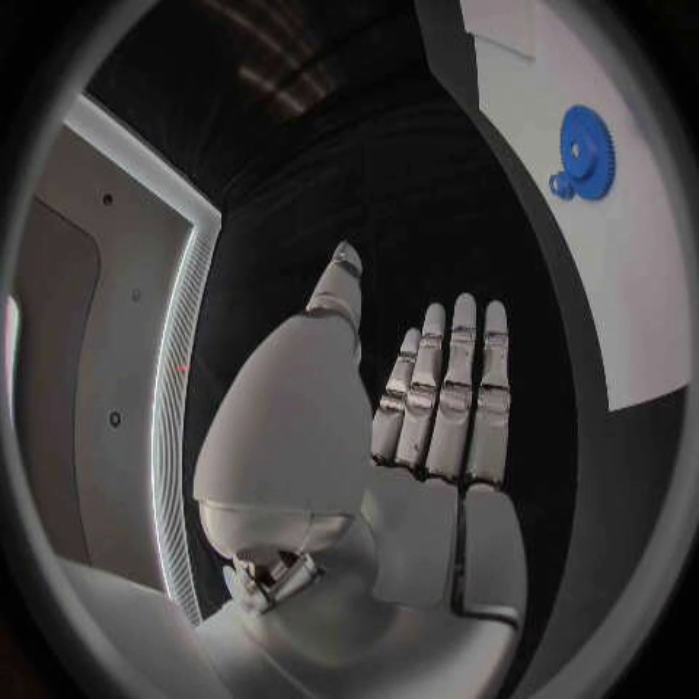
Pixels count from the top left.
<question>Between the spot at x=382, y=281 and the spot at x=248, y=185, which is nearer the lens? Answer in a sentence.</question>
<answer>I'd say the spot at x=382, y=281.</answer>
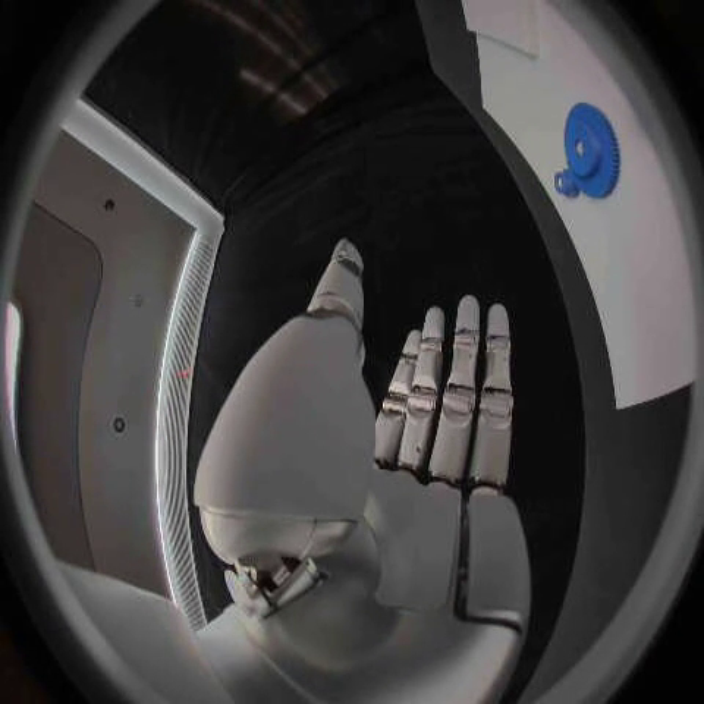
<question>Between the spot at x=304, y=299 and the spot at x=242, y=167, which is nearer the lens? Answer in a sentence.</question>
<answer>I'd say the spot at x=304, y=299.</answer>
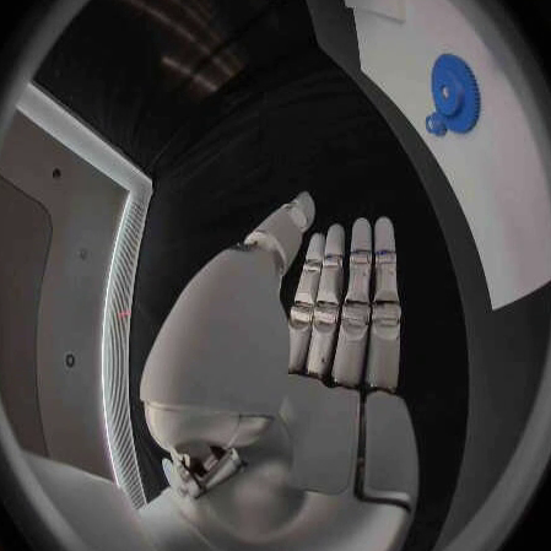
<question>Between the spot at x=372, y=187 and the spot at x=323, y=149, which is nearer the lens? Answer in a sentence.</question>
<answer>I'd say the spot at x=372, y=187.</answer>
